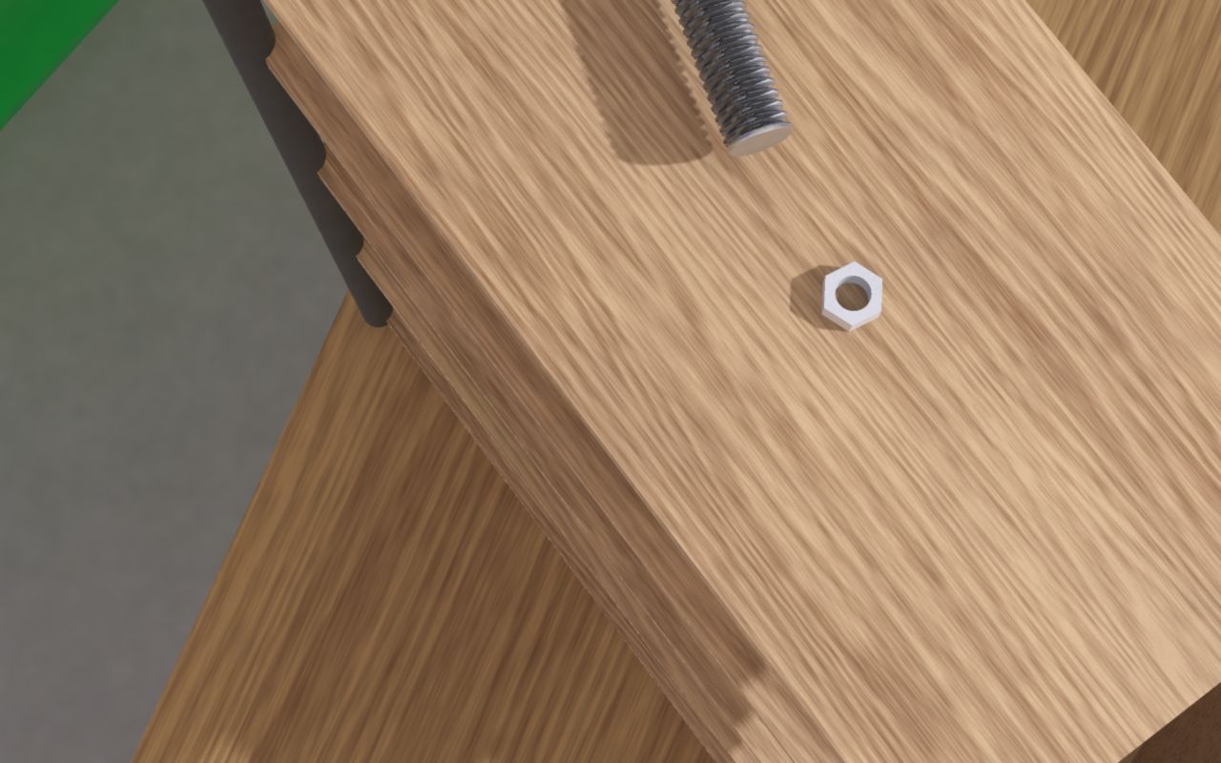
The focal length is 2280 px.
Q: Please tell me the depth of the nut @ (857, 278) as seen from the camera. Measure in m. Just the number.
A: 0.642
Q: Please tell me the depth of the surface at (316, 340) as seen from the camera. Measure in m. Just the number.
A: 2.067
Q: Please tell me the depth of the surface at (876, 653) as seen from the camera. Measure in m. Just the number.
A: 0.628
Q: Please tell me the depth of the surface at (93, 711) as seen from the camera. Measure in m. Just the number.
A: 2.004
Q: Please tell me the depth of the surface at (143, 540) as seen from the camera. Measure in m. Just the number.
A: 2.033
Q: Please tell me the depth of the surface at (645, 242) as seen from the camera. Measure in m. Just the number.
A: 0.651
